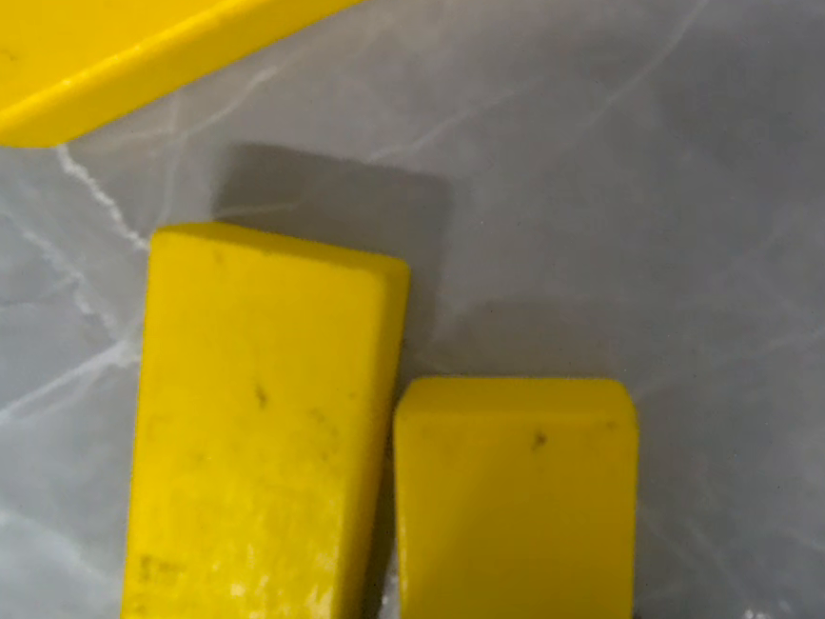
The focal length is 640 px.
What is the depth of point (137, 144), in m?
0.090
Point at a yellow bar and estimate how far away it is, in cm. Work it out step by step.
Location: (274, 319)
Opposite edges: (127, 552), (362, 574)
Size in the image = √((362 − 127)² + (574 − 552)²) = 236 px
Real size ≈ 3.1 cm
Depth = focal length × real size / size in the image = 640 × 3.1 / 236 = 8.4 cm
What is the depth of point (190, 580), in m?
0.084
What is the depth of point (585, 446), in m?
0.077
